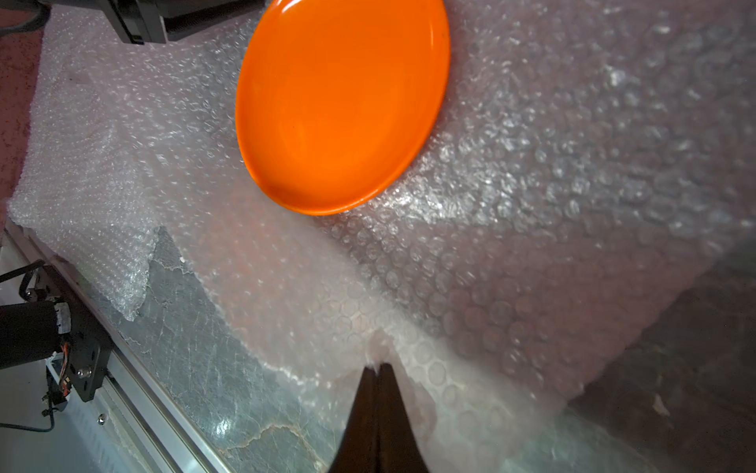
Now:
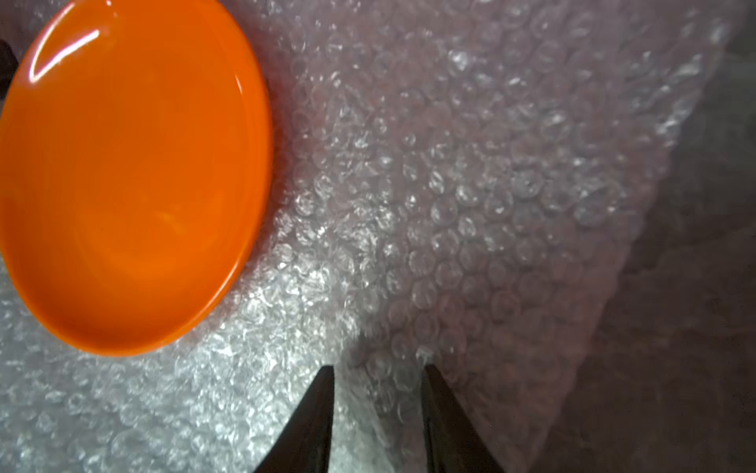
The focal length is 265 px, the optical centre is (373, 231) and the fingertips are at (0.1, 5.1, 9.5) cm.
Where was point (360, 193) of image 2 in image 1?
[494, 159]
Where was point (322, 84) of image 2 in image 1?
[491, 67]
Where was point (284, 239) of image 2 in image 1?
[423, 173]
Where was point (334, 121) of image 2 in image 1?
[492, 98]
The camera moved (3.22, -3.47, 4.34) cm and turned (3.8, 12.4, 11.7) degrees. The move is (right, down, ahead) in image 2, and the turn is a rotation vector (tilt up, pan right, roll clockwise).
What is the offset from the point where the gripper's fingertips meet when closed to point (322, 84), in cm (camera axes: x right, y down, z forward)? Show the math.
In image 1: (491, 67)
Lens distortion: small
Without the rotation = (491, 67) rotated by (-3.8, -12.4, -11.7) degrees = (395, 85)
Disparity in x = 395 - 322 = 73 px
Pixels from centre = 395 - 373 = 22 px
Depth = (focal length * move right - pixels from centre * move ahead) / disparity = (265 * 3.22 - 22 * 4.34) / 73 = (853.3 - 95.48) / 73 = 757.82 / 73 = 10.4 cm
Right of the camera ≈ -2.0 cm
Down from the camera ≈ -5.4 cm
Offset = (right, down, depth) - fingertips = (-2.0, -5.4, 10.4) - (0.1, 5.1, 9.5) = (-2.1, -10.5, 0.9) cm
Between the fingers? no
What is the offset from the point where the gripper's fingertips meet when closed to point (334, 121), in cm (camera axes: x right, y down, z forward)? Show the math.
In image 1: (492, 98)
Lens distortion: small
Without the rotation = (492, 98) rotated by (-3.8, -12.4, -11.7) degrees = (402, 112)
Disparity in x = 402 - 334 = 68 px
Pixels from centre = 402 - 373 = 29 px
Depth = (focal length * move right - pixels from centre * move ahead) / disparity = (265 * 3.22 - 29 * 4.34) / 68 = (853.3 - 125.86) / 68 = 727.44 / 68 = 10.7 cm
Right of the camera ≈ -1.5 cm
Down from the camera ≈ -4.2 cm
Offset = (right, down, depth) - fingertips = (-1.5, -4.2, 10.7) - (0.1, 5.1, 9.5) = (-1.6, -9.3, 1.2) cm
Between the fingers? no
